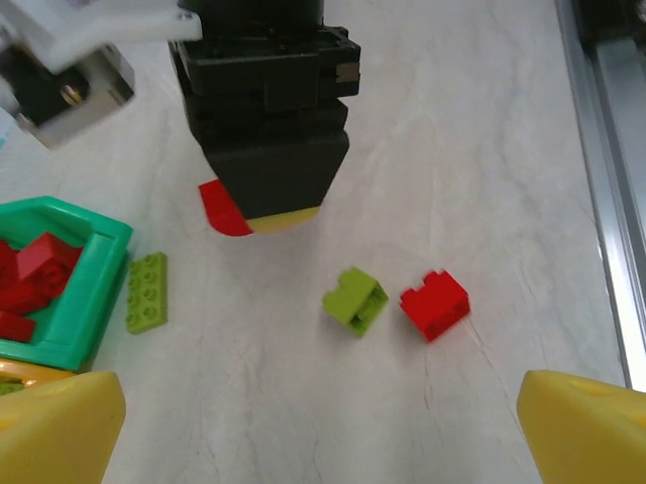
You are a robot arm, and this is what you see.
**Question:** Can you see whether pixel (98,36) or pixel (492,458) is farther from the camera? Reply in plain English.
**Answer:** Given pixel (98,36) and pixel (492,458), the farther one from the lens is pixel (492,458).

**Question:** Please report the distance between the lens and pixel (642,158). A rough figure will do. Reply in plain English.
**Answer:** Along the camera's viewing axis, pixel (642,158) is 234 millimeters out.

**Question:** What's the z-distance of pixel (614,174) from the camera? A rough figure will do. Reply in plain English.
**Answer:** The estimated depth of pixel (614,174) from the camera is 236 millimeters.

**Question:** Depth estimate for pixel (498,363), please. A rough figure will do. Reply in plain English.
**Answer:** The range from the camera to pixel (498,363) is 212 millimeters.

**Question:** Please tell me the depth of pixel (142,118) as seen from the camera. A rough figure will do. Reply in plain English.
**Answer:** The depth of pixel (142,118) is 465 millimeters.

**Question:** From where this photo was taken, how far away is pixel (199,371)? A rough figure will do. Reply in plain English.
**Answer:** The depth of pixel (199,371) is 277 millimeters.

